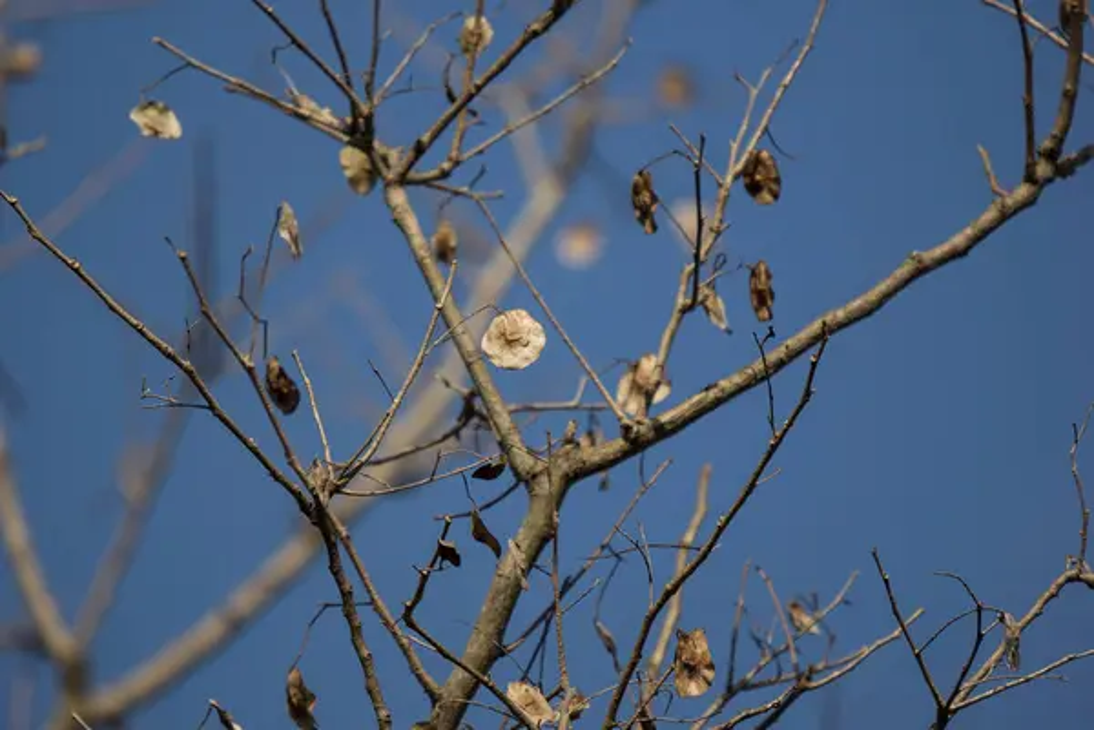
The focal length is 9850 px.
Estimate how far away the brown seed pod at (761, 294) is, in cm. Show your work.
Opposite edges: (759, 260), (763, 322)
Real size ≈ 4.9 cm
Size in pixels = sqrt((763 - 759)^2 + (322 - 260)^2) = 62 px
Depth = focal length * real size / size in pixels = 9850 * 4.9 / 62 = 778.5 cm
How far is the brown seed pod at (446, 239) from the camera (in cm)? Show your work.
Opposite edges: (444, 220), (444, 263)
Real size ≈ 3.5 cm
Size in pixels = 263 - 220 = 43 px
Depth = focal length * real size / size in pixels = 9850 * 3.5 / 43 = 801.7 cm
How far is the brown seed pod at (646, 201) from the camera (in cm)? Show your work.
Opposite edges: (638, 170), (653, 233)
Real size ≈ 5.1 cm
Size in pixels = sqrt((653 - 638)^2 + (233 - 170)^2) = 65 px
Depth = focal length * real size / size in pixels = 9850 * 5.1 / 65 = 772.8 cm
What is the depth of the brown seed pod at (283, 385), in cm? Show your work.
Opposite edges: (266, 363), (297, 409)
Real size ≈ 4.3 cm
Size in pixels = sqrt((297 - 266)^2 + (409 - 363)^2) = 55 px
Depth = focal length * real size / size in pixels = 9850 * 4.3 / 55 = 770.1 cm
